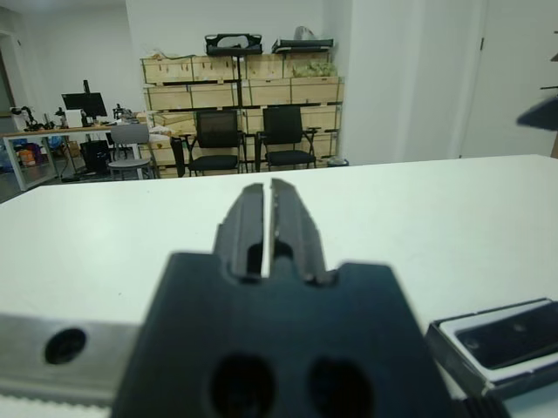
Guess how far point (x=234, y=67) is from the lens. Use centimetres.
276.2 cm
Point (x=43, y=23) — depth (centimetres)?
386.9 cm
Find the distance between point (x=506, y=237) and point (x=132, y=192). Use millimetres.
643 mm
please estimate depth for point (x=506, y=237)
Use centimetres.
32.7 cm
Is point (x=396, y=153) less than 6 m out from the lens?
yes
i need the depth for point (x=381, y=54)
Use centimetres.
240.5 cm
